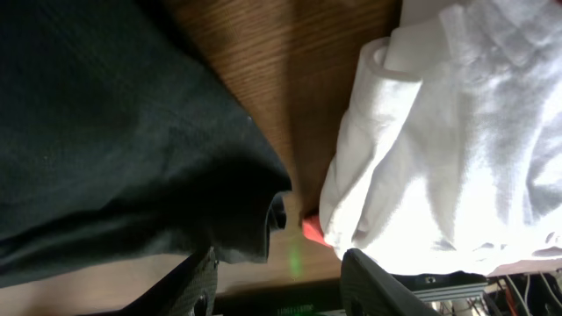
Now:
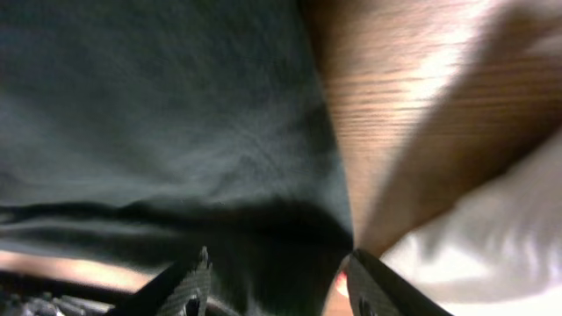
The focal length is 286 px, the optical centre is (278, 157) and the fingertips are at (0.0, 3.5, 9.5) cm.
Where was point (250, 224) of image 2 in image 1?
[202, 186]
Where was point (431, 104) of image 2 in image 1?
[284, 55]
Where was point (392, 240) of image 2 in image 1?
[323, 177]
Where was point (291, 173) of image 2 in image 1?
[215, 134]
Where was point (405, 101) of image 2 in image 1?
[268, 58]
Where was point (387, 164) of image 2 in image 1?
[283, 110]
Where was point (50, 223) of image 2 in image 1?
[45, 242]
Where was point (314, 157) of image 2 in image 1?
[225, 116]
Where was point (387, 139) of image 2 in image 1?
[272, 90]
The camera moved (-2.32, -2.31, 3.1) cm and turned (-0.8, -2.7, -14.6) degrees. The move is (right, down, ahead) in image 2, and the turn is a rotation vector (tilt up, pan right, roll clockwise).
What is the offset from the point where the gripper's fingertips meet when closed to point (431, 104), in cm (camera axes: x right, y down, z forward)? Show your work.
Match in image 1: (284, 55)
Lens distortion: small
Corrected for the turn = (284, 55) rotated by (0.8, 2.7, 14.6) degrees = (324, 57)
Parallax in x = 324 - 431 = -107 px
Pixels from centre = 324 - 278 = 46 px
Depth = (focal length × move right - pixels from centre × move ahead) / parallax = (286 × (-2.32) - 46 × 3.1) / (-107) = (-663.52 - 142.6) / (-107) = -806.12 / (-107) = 7.5 cm
Right of the camera = (x - centre x) × depth / focal length = (431 - 278) × 7.5 / 286 = 4.0 cm
Down from the camera = (y - centre y) × depth / focal length = (104 - 157) × 7.5 / 286 = -1.4 cm
From the fingertips = (right, down, depth) - fingertips = (4.0, -1.4, 7.5) - (0.0, 3.5, 9.5) = (4.0, -4.9, -2.0) cm
Between the fingers? no
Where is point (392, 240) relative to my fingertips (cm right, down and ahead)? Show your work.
Match in image 1: (323, 177)
Lens distortion: small
Corrected for the turn = (323, 177) rotated by (0.8, 2.7, 14.6) degrees = (331, 186)
Parallax in x = 331 - 392 = -61 px
Pixels from centre = 331 - 278 = 53 px
Depth = (focal length × move right - pixels from centre × move ahead) / parallax = (286 × (-2.32) - 53 × 3.1) / (-61) = (-663.52 - 164.3) / (-61) = -827.82 / (-61) = 13.6 cm
Right of the camera = (x - centre x) × depth / focal length = (392 - 278) × 13.6 / 286 = 5.4 cm
Down from the camera = (y - centre y) × depth / focal length = (240 - 157) × 13.6 / 286 = 3.9 cm
From the fingertips = (right, down, depth) - fingertips = (5.4, 3.9, 13.6) - (0.0, 3.5, 9.5) = (5.4, 0.4, 4.1) cm
Between the fingers? no
